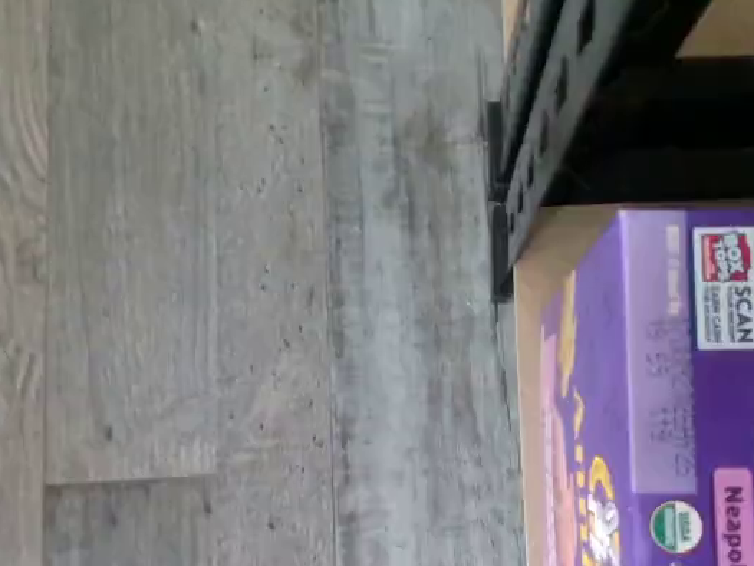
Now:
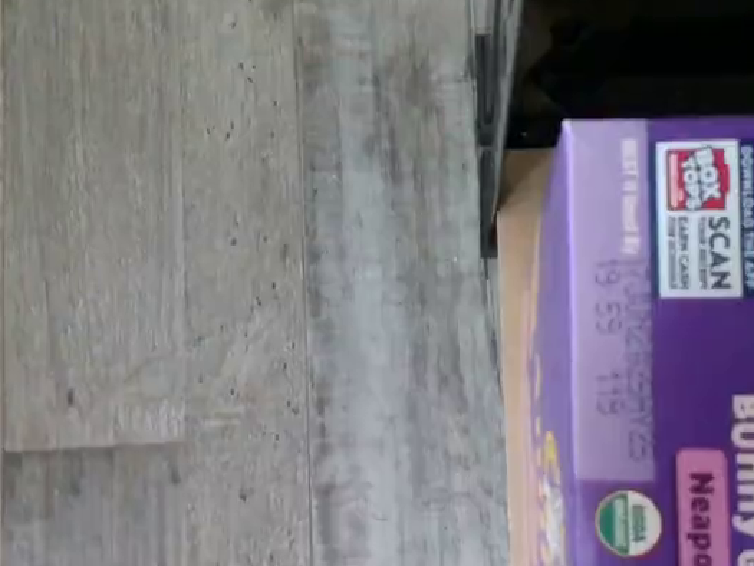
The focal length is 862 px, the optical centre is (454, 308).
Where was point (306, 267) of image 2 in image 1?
[330, 311]
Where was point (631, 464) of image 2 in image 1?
[677, 480]
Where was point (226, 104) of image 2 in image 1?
[257, 161]
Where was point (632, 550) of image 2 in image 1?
[680, 548]
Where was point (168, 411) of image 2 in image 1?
[201, 446]
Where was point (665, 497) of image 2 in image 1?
[705, 506]
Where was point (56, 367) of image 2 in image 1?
[96, 404]
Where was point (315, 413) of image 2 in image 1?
[338, 446]
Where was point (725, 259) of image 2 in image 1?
[749, 319]
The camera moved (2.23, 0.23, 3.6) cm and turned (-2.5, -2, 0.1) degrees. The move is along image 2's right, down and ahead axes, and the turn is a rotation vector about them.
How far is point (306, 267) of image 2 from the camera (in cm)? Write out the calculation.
In image 1: (330, 311)
Lens distortion: small
Without the rotation = (330, 311) rotated by (2.5, 2, -0.1) degrees = (360, 274)
Shift in x = 360 - 306 = 54 px
Pixels from centre = 360 - 454 = -94 px
Depth = (focal length * move right - pixels from centre * move ahead) / shift = (862 * 2.23 - (-94) * 3.6) / 54 = (1922.26 - (-338.4)) / 54 = 2260.66 / 54 = 41.9 cm
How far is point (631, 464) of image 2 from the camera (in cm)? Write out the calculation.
In image 1: (677, 480)
Lens distortion: small
Without the rotation = (677, 480) rotated by (2.5, 2, -0.1) degrees = (708, 442)
Shift in x = 708 - 631 = 77 px
Pixels from centre = 708 - 454 = 254 px
Depth = (focal length * move right - pixels from centre * move ahead) / shift = (862 * 2.23 - 254 * 3.6) / 77 = (1922.26 - 914.4) / 77 = 1007.86 / 77 = 13.1 cm
